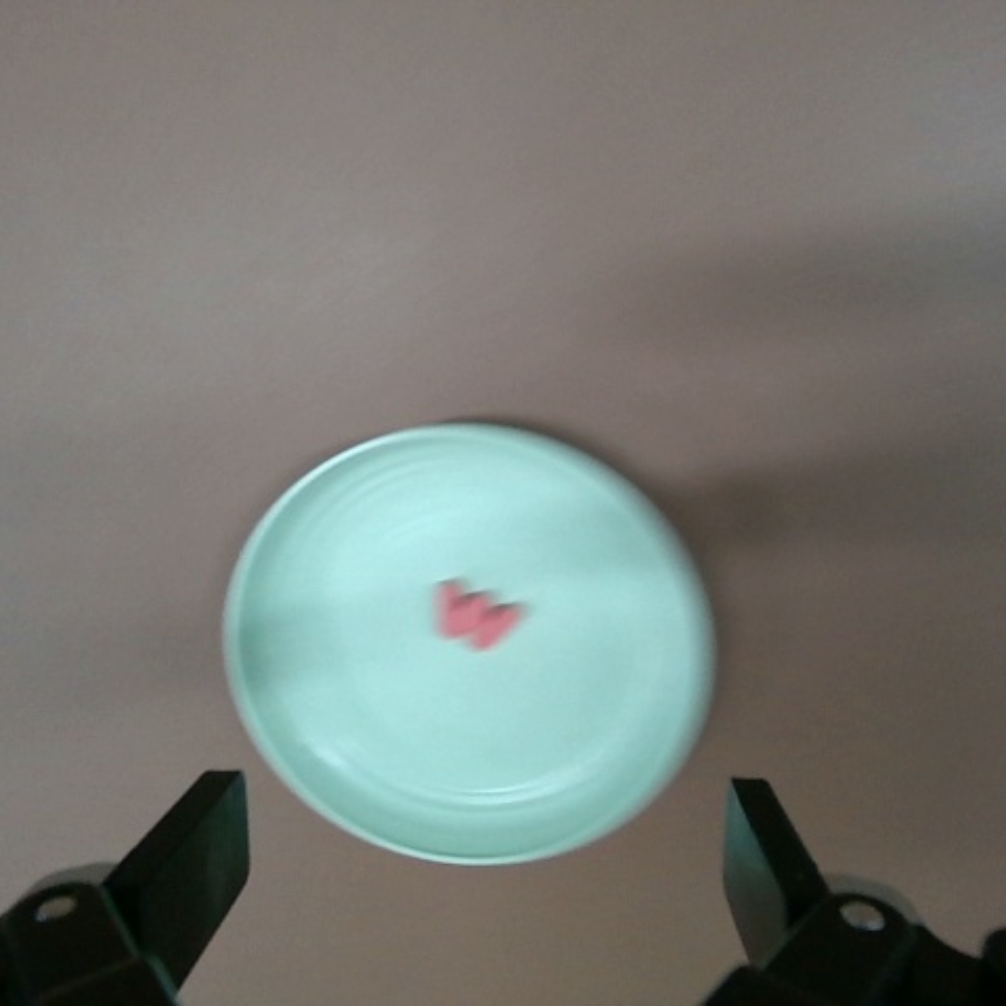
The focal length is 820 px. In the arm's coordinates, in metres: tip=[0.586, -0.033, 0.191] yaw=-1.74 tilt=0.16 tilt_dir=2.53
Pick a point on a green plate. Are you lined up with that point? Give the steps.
Green plate: at (470, 650)
Going straight down, the gripper lands at: (543, 558)
Gap right in the picture ≈ -0.033 m
Gap up in the picture ≈ -0.043 m
Picture right, in the arm's axes = (cos(yaw), sin(yaw)) = (cos(-1.74), sin(-1.74)) = (-0.168, -0.986)
Picture up, in the arm's axes = (-sin(yaw), cos(yaw)) = (0.986, -0.168)
Move = gap right × picture right + gap up × picture up = -0.033 × (-0.168, -0.986) + (-0.043) × (0.986, -0.168) = (-0.037, 0.040) m
Target = tip + move = (0.586, -0.033) + (-0.037, 0.040) = (0.549, 0.007) m
Length of the move = √((-0.037)² + 0.040²) = 0.054 m
Lined up (within 0.02 m)? 0.054 ≥ 0.02, so no
